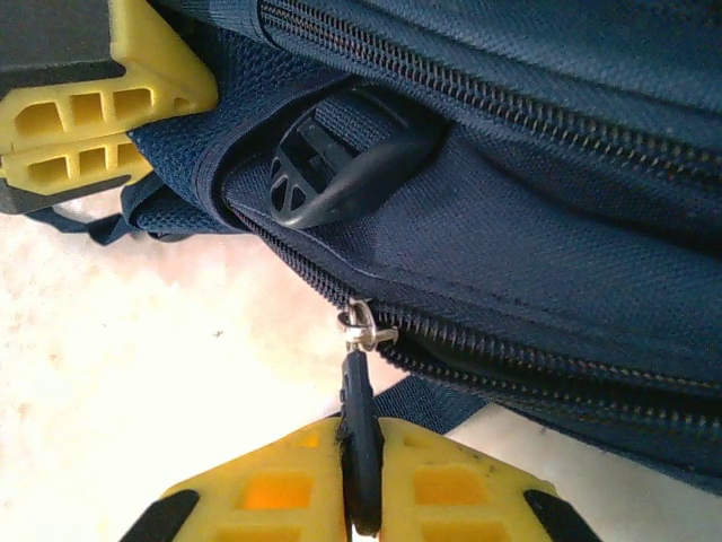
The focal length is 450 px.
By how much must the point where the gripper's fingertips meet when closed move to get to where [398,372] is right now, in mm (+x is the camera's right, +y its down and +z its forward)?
(13, 0, 71)

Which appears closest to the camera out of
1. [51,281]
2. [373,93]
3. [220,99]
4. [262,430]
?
[373,93]

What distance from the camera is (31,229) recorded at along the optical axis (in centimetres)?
33.1

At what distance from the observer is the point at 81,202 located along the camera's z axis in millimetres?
308

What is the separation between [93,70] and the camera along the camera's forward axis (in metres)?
0.108

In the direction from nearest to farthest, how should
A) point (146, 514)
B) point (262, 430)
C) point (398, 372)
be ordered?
1. point (146, 514)
2. point (398, 372)
3. point (262, 430)

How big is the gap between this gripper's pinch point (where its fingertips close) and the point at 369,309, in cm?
2.9

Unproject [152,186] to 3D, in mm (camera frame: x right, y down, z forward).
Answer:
(-75, -32, 159)

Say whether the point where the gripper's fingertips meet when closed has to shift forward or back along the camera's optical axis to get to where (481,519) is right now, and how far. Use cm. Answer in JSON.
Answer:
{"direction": "back", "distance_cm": 3.6}

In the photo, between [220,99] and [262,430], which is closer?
[220,99]

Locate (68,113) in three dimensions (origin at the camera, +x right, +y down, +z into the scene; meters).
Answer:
(-0.076, -0.042, 0.114)

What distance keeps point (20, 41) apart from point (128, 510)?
0.670ft

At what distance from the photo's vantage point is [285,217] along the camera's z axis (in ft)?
0.339

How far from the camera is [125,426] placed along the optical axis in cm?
22.9

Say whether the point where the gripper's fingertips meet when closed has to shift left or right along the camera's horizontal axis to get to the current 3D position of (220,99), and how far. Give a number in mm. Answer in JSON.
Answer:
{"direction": "left", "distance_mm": 45}

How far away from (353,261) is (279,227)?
2.2cm

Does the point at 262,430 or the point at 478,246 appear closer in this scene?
the point at 478,246

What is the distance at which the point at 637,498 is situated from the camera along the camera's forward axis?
122mm

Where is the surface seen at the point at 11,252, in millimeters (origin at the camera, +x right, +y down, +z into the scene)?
(-266, -18, 335)

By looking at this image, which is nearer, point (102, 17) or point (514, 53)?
point (514, 53)

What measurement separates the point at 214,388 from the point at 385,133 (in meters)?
0.158

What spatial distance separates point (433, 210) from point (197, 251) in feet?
0.574

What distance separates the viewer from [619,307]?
0.279 ft

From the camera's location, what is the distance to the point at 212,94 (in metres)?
0.138

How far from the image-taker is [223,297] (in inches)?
8.77

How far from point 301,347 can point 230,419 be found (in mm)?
48

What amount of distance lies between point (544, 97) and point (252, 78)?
85 millimetres
